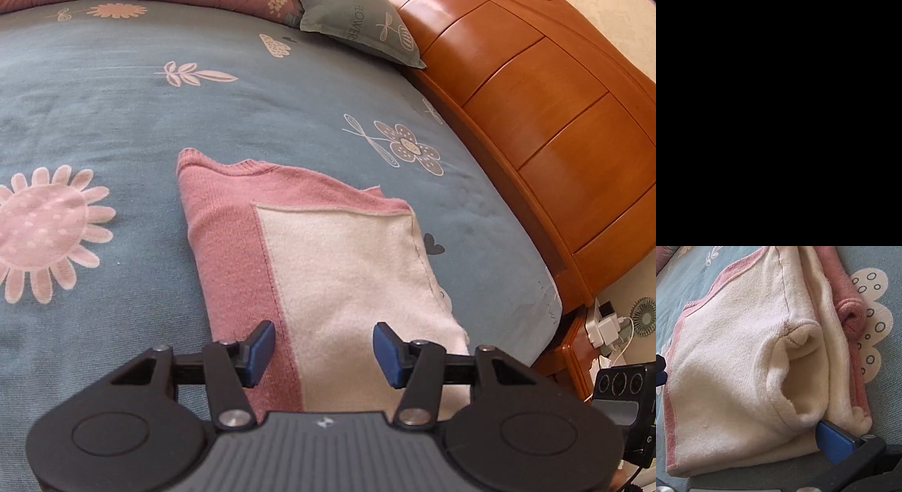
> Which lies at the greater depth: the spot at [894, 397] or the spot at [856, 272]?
spot at [856, 272]
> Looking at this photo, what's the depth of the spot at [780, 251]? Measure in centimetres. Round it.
24
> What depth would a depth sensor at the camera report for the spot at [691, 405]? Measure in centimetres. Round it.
20
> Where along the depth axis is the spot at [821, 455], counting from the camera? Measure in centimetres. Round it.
15
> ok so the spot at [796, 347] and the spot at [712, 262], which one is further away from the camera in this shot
spot at [712, 262]
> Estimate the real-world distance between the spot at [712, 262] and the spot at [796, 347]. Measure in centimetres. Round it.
46
